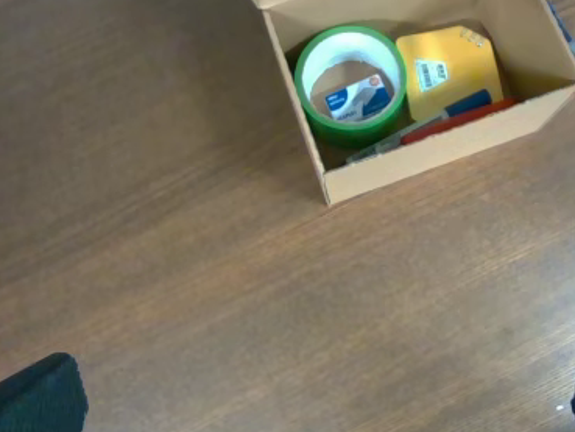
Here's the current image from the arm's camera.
Operator: Is the spot at pixel (368, 389) at less than 0.3 m from the camera?
Robot: no
Operator: Checking: how far is the spot at pixel (382, 56) from my camera right now, in meters?
Robot: I'd estimate 0.412 m.
Operator: Give me the range from the camera to the spot at pixel (285, 226). (Unit: meters)
Robot: Around 0.433 m.
Operator: What is the depth value of the spot at pixel (405, 337), in meters?
Robot: It's 0.403 m away.
Operator: Guess how far the spot at pixel (251, 250) is from the lens. (Unit: meters)
Robot: That's 0.434 m.
Operator: Camera distance of the spot at pixel (485, 203), in meters?
Robot: About 0.411 m.
Operator: Need depth of the spot at pixel (529, 382) from the camera. (Unit: meters)
Robot: Looks like 0.383 m.
